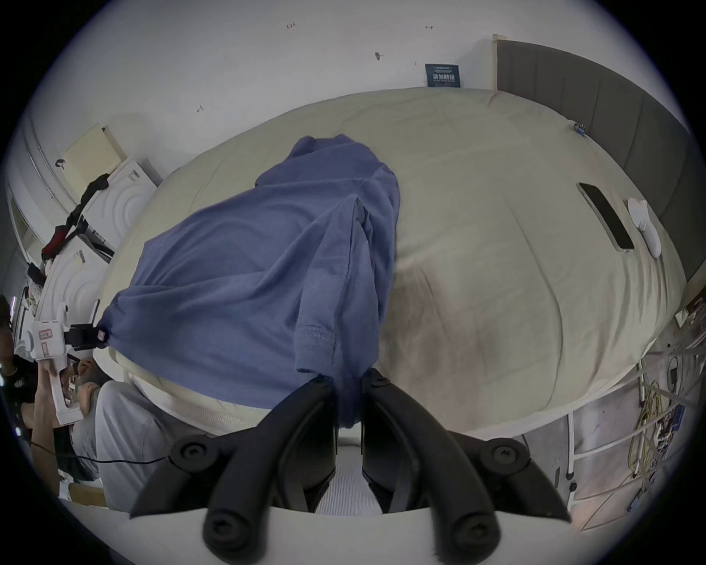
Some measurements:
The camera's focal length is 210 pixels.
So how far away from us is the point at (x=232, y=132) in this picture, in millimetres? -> 855 millimeters
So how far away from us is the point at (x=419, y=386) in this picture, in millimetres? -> 138 millimeters
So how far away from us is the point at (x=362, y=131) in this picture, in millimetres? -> 368 millimeters
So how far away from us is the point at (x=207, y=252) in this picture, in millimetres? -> 245 millimeters
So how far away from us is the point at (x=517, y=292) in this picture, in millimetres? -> 150 millimeters
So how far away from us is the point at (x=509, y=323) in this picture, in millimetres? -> 140 millimeters
